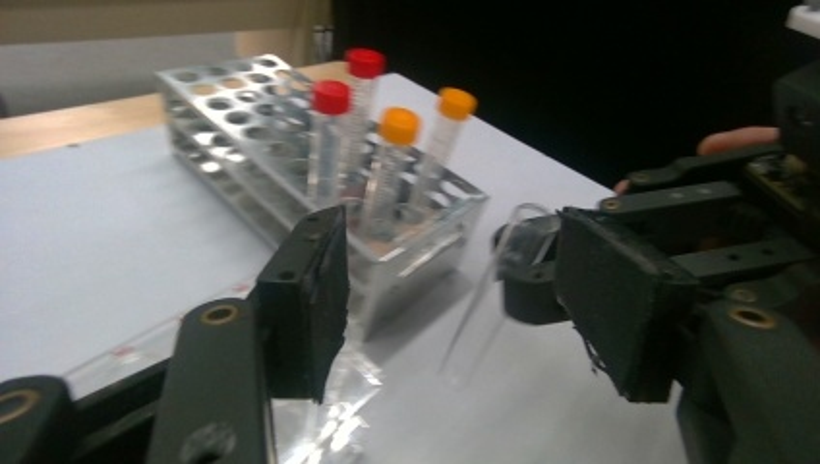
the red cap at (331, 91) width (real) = 17mm.
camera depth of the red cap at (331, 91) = 207mm.
